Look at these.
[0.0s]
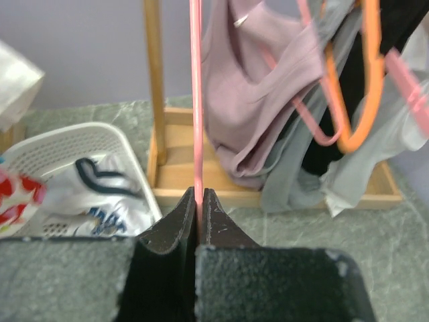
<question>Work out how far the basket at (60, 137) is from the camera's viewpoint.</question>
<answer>Roughly 53.6 centimeters</answer>
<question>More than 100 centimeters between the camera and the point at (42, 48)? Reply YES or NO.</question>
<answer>NO</answer>
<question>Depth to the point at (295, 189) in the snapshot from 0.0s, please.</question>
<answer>Roughly 51.8 centimeters</answer>
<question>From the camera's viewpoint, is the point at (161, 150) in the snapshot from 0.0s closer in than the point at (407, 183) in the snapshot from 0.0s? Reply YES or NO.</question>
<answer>YES</answer>
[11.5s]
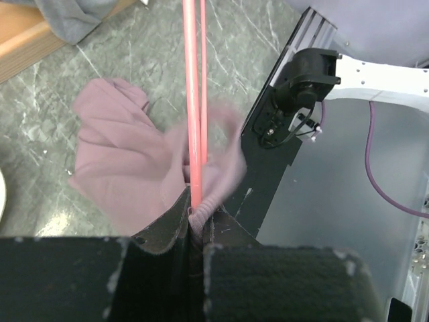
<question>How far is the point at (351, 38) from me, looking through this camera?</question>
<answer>Roughly 67.7 centimeters</answer>
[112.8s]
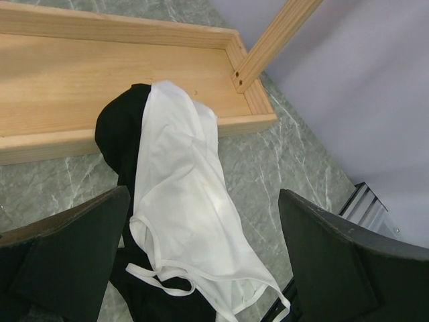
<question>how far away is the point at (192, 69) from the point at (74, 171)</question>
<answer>Roughly 31.4 centimeters</answer>
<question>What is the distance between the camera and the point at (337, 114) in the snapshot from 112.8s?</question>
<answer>Roughly 61.9 centimeters</answer>
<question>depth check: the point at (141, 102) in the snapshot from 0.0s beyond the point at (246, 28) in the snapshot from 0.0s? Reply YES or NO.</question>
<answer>YES</answer>
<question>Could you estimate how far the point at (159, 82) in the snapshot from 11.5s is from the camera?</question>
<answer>Roughly 48.7 centimeters</answer>
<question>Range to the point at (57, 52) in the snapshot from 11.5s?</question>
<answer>Roughly 43.6 centimeters</answer>
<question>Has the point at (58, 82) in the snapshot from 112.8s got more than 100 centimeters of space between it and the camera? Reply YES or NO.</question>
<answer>NO</answer>
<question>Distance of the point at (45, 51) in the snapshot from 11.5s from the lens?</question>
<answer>Roughly 42.0 centimeters</answer>
